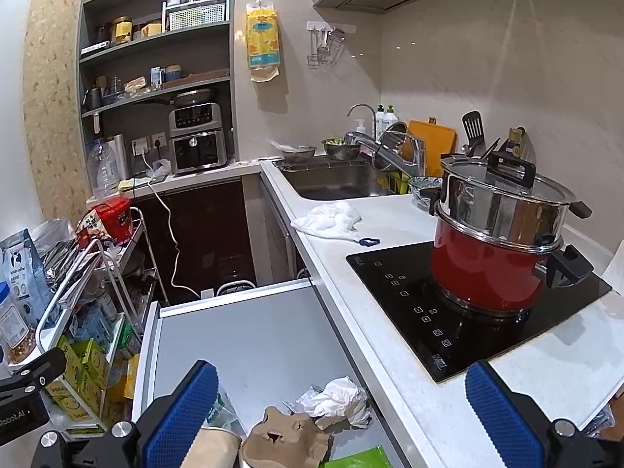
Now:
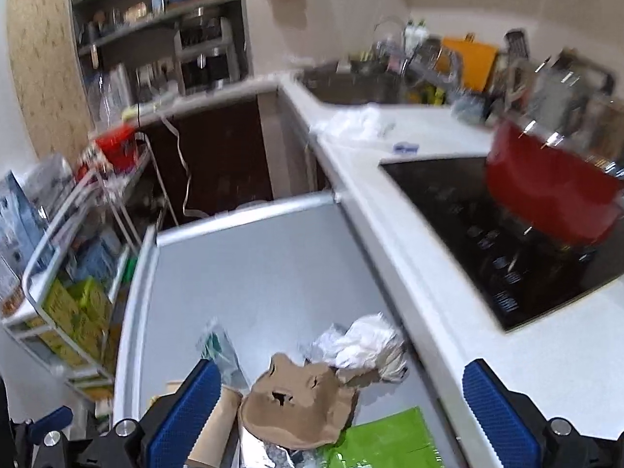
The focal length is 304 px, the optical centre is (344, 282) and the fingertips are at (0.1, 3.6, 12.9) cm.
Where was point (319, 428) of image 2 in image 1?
[303, 460]
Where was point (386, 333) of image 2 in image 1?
[352, 390]
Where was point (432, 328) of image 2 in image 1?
[383, 385]
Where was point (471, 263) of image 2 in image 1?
[412, 335]
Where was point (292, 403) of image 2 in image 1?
[282, 441]
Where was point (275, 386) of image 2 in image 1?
[269, 429]
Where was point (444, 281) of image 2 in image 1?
[391, 350]
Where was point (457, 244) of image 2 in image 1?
[401, 321]
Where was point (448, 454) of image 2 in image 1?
out of view
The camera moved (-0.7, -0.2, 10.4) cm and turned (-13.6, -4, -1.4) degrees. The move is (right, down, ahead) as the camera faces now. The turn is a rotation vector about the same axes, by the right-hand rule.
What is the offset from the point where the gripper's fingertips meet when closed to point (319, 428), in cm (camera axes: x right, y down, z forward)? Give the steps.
Match in image 1: (303, 460)
Lens distortion: too large to triangulate
Depth by eye ≈ 25.0 cm
Right of the camera ≈ -2.2 cm
Down from the camera ≈ 13.1 cm
From the fingertips = (right, down, depth) − fingertips = (-2.2, 13.1, 25.0) − (0.1, 3.6, 12.9) = (-2.3, 9.5, 12.1) cm
Between the fingers? no
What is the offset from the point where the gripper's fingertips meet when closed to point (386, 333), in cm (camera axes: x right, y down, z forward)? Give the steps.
Match in image 1: (352, 390)
Lens distortion: too large to triangulate
Depth by eye ≈ 30.5 cm
Right of the camera = (x − centre x) × depth ÷ focal length = (386 − 344) × 30.5 ÷ 304 = 4.2 cm
Down from the camera = (y − centre y) × depth ÷ focal length = (333 − 282) × 30.5 ÷ 304 = 5.1 cm
From the fingertips = (right, down, depth) − fingertips = (4.2, 5.1, 30.5) − (0.1, 3.6, 12.9) = (4.1, 1.5, 17.6) cm
Between the fingers? no
